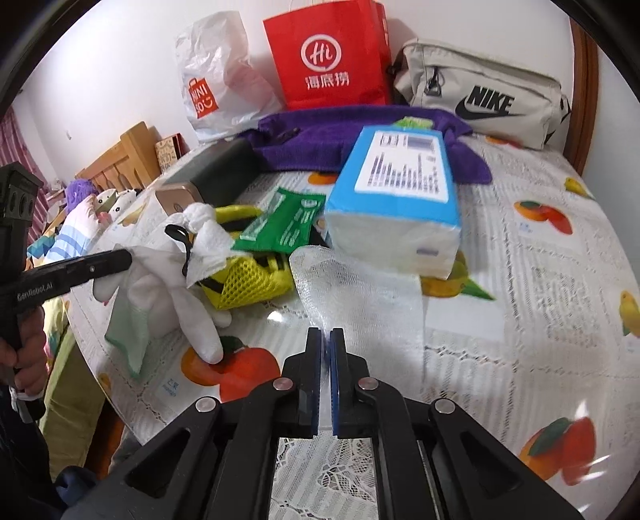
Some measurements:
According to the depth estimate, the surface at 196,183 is 22.7 centimetres from the camera.
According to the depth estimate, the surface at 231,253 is 14.7 centimetres from the camera.
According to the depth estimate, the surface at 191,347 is 16.8 centimetres from the camera.
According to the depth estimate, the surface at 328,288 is 15.6 centimetres from the camera.
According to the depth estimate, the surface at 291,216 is 21.3 centimetres from the camera.
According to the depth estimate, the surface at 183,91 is 41.9 centimetres from the camera.
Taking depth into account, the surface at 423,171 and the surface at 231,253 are 14.8 centimetres apart.
